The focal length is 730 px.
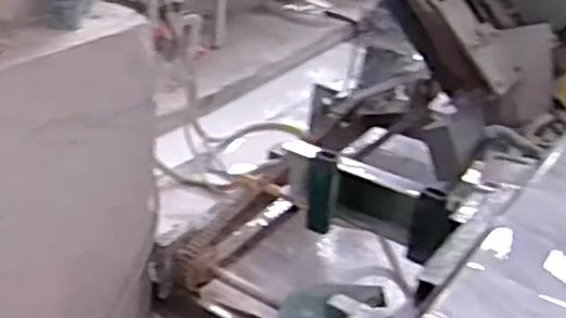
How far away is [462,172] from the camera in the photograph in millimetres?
1613

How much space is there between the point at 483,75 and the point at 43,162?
977 millimetres

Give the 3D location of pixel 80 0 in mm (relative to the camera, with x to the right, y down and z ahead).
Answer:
(-418, -328, 1474)

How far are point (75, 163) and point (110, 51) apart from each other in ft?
0.82

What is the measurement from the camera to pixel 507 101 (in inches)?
71.64

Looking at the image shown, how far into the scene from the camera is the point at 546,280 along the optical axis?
1194mm

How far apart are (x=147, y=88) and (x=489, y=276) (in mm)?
794

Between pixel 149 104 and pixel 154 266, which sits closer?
pixel 149 104

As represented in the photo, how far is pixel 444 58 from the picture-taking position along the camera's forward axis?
69.54 inches

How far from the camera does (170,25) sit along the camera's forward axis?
91.77 inches

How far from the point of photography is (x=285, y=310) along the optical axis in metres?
1.71

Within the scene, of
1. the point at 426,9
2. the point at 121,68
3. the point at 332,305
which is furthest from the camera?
the point at 426,9

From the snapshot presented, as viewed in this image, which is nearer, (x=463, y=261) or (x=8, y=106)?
(x=463, y=261)

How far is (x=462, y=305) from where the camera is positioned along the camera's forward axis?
3.694 ft

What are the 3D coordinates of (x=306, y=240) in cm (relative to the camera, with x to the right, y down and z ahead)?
(7.1, 26.3, 238.4)

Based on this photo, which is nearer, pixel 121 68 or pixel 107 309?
pixel 121 68

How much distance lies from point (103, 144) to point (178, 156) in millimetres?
1283

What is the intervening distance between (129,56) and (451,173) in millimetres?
738

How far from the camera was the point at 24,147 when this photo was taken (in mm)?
1415

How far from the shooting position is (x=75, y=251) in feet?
5.17

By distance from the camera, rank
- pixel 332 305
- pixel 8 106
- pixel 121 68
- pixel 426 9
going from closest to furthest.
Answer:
pixel 332 305, pixel 8 106, pixel 121 68, pixel 426 9

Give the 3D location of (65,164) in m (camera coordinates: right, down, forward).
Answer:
(-0.458, 0.011, 1.498)

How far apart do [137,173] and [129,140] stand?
0.319 feet
